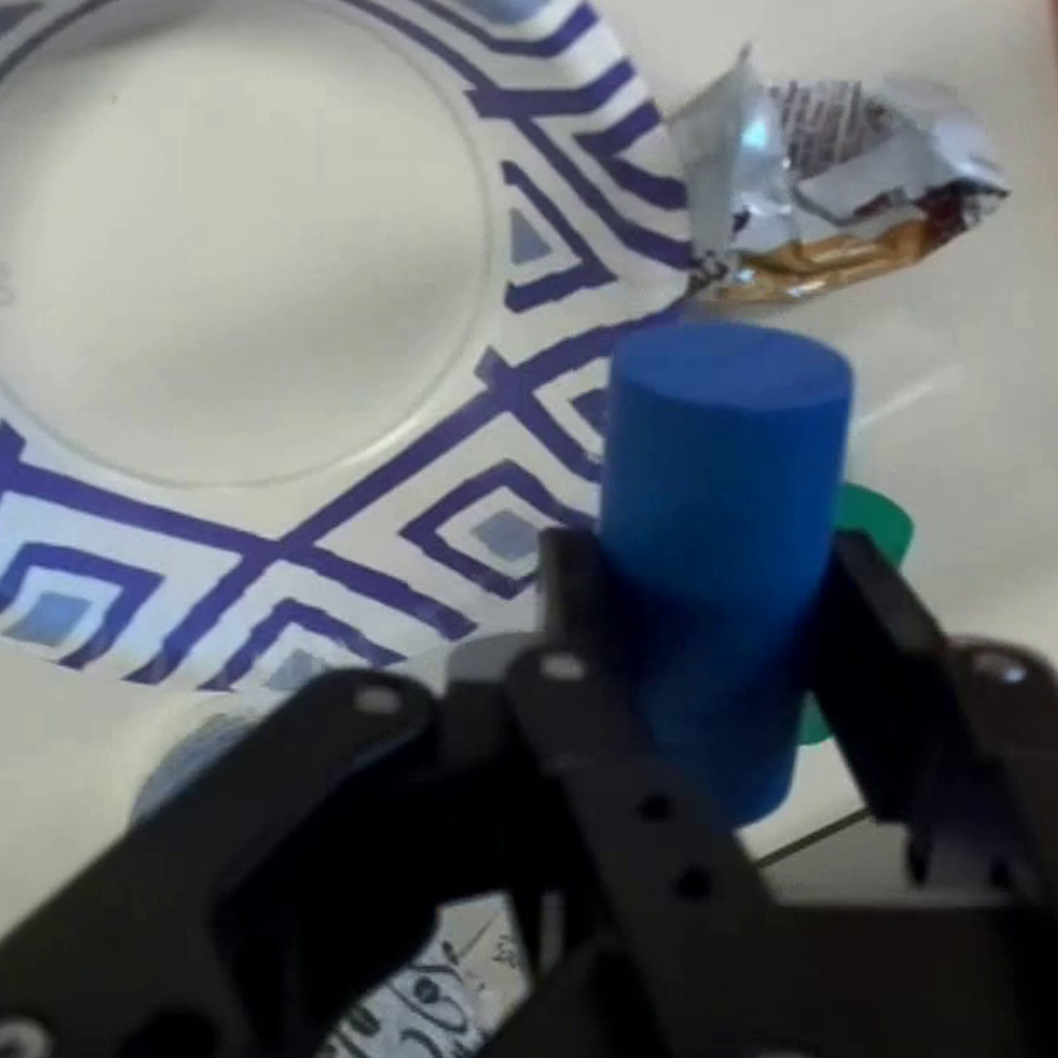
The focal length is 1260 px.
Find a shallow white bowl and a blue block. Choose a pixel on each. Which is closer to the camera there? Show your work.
Shallow white bowl: pixel (205, 238), depth ≈ 23.1 cm
Blue block: pixel (725, 461), depth ≈ 14.7 cm
Depths: 14.7 < 23.1
Closer: blue block
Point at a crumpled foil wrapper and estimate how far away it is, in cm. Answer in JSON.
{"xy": [843, 178], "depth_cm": 23.6}
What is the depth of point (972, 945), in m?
0.091
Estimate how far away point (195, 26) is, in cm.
21.1
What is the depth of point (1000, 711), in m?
0.118
